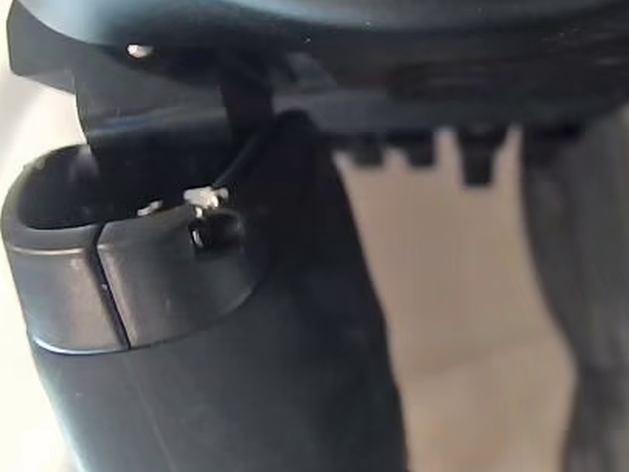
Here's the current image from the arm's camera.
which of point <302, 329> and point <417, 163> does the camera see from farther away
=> Point <417, 163>
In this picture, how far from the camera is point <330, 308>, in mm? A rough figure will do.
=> 66 mm
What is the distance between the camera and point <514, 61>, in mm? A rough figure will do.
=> 57 mm
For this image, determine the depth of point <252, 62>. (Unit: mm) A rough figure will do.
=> 63 mm
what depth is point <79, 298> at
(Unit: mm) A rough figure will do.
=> 58 mm
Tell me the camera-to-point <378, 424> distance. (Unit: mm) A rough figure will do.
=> 73 mm
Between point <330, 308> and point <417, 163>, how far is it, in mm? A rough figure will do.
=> 54 mm
